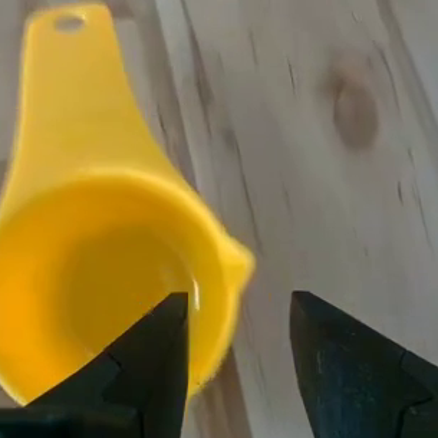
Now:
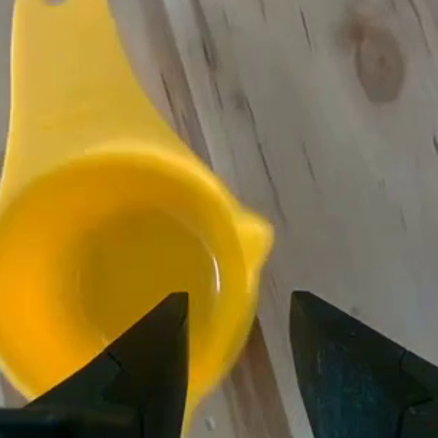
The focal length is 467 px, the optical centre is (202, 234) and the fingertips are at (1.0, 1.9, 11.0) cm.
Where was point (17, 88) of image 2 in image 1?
[24, 108]
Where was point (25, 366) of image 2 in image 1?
[14, 372]
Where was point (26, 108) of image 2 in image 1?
[32, 128]
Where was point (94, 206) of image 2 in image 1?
[88, 223]
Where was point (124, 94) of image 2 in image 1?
[126, 124]
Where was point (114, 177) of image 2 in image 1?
[110, 197]
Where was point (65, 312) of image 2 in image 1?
[53, 321]
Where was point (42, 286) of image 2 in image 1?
[31, 296]
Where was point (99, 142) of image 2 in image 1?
[99, 164]
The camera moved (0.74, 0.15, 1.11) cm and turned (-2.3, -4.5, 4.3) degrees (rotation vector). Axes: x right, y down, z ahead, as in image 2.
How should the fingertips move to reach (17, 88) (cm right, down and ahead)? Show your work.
Same point in image 1: (24, 108)
Lens distortion: small
With the camera's turn undone = (24, 108) rotated by (2.3, 4.5, -4.3) degrees = (54, 104)
Disparity in x = 54 − 17 = 37 px
Pixels from centre = 54 − 202 = -148 px
Depth = (focal length × move right − pixels from centre × move ahead) / disparity = (467 × 0.74 − (-148) × 1.11) / 37 = (345.58 − (-164.28)) / 37 = 509.86 / 37 = 13.8 cm
Right of the camera = (x − centre x) × depth / focal length = (17 − 202) × 13.8 / 467 = -5.5 cm
Down from the camera = (y − centre y) × depth / focal length = (88 − 234) × 13.8 / 467 = -4.3 cm
Offset = (right, down, depth) − fingertips = (-5.5, -4.3, 13.8) − (1.0, 1.9, 11.0) = (-6.5, -6.2, 2.8) cm
Between the fingers? no
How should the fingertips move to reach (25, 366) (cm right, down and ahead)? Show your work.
Same point in image 1: (14, 372)
Lens distortion: small
With the camera's turn undone = (14, 372) rotated by (2.3, 4.5, -4.3) degrees = (67, 360)
Disparity in x = 67 − 25 = 42 px
Pixels from centre = 67 − 202 = -135 px
Depth = (focal length × move right − pixels from centre × move ahead) / disparity = (467 × 0.74 − (-135) × 1.11) / 42 = (345.58 − (-149.85)) / 42 = 495.43 / 42 = 11.8 cm
Right of the camera = (x − centre x) × depth / focal length = (25 − 202) × 11.8 / 467 = -4.5 cm
Down from the camera = (y − centre y) × depth / focal length = (366 − 234) × 11.8 / 467 = 3.3 cm
Offset = (right, down, depth) − fingertips = (-4.5, 3.3, 11.8) − (1.0, 1.9, 11.0) = (-5.5, 1.4, 0.8) cm
Between the fingers? no
